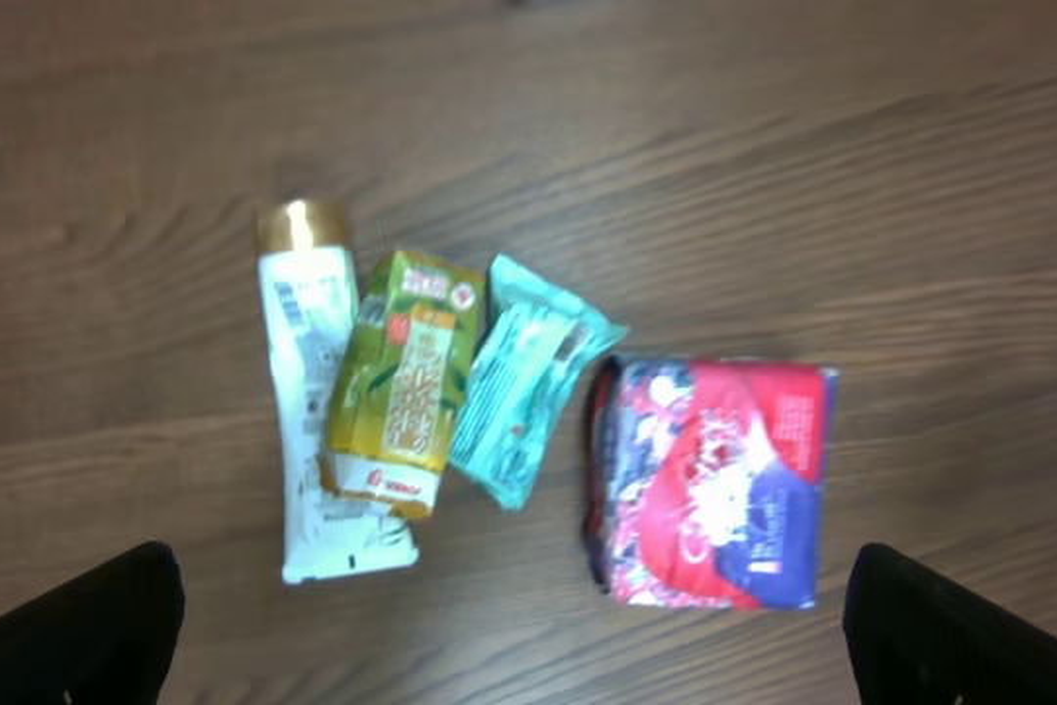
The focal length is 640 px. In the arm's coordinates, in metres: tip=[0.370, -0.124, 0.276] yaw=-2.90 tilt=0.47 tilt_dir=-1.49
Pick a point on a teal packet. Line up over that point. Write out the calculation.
Teal packet: pixel (551, 333)
Where the gripper would land: (464, 417)
Gap right in the image ≈ 0.047 m
Gap up in the image ≈ 0.047 m
Image right, in the arm's axes = (cos(yaw), sin(yaw)) = (cos(-2.90), sin(-2.90)) = (-0.971, -0.239)
Image up, in the arm's axes = (-sin(yaw), cos(yaw)) = (0.239, -0.971)
Move = gap right · image right + gap up · image up = 0.047 · (-0.971, -0.239) + 0.047 · (0.239, -0.971) = (-0.034, -0.057) m
Goal = tip + move = (0.370, -0.124) + (-0.034, -0.057) = (0.336, -0.181) m
Length of the move = √((-0.034)² + (-0.057)²) = 0.066 m
Lined up already (within 0.02 m)? 0.066 ≥ 0.02, so no
